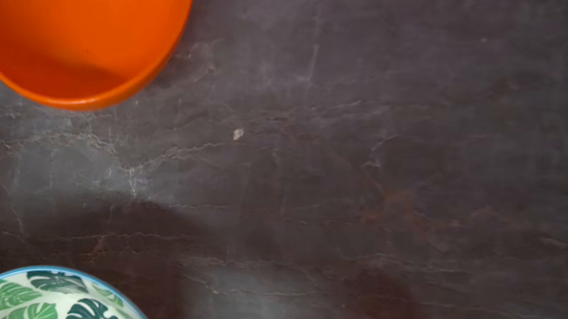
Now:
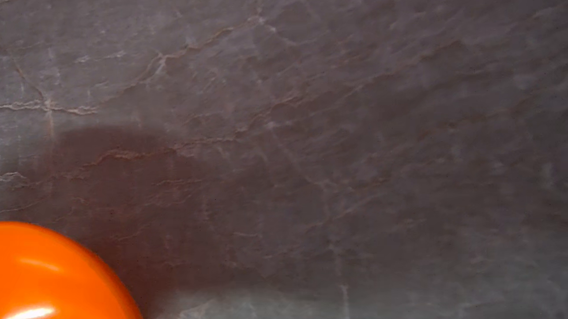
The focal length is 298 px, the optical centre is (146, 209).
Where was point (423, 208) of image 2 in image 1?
[384, 4]
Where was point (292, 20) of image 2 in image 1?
out of view
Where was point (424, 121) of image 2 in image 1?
out of view
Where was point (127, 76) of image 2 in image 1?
out of view
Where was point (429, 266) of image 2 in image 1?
[376, 43]
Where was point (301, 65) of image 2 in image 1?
out of view
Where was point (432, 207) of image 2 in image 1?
[390, 5]
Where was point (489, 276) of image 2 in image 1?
[411, 56]
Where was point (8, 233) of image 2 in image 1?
out of view
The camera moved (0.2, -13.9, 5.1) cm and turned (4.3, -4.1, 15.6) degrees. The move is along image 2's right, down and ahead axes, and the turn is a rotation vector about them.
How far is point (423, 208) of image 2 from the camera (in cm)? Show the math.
In image 1: (384, 4)
Lens distortion: small, but non-square pixels can throw off triangulation
Depth by eye ≈ 13.0 cm
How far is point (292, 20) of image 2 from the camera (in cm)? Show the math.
In image 1: out of view, so can't triangulate
Depth by eye ≈ 15.0 cm
